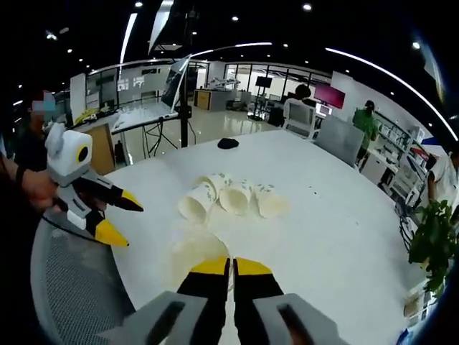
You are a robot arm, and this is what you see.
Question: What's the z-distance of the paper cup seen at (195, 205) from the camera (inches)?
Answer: 12.2

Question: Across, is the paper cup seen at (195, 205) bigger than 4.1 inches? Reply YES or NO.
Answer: NO

